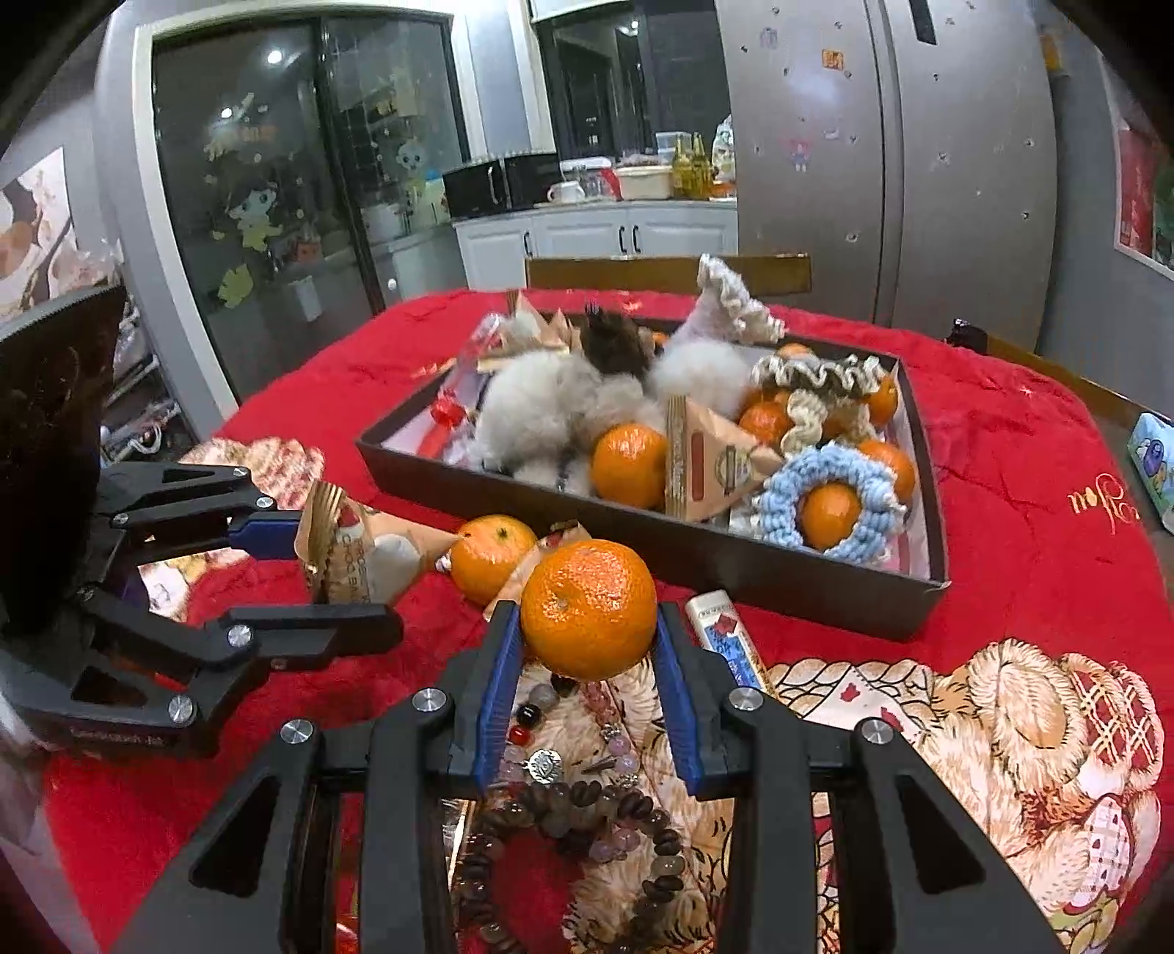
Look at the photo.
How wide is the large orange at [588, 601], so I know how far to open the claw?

Approximately 3.4 cm

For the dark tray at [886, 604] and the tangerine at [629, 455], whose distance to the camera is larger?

The tangerine

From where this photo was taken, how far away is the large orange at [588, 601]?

Approximately 10.5 cm

